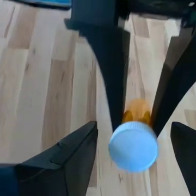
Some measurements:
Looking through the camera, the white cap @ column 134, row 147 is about three inches away.
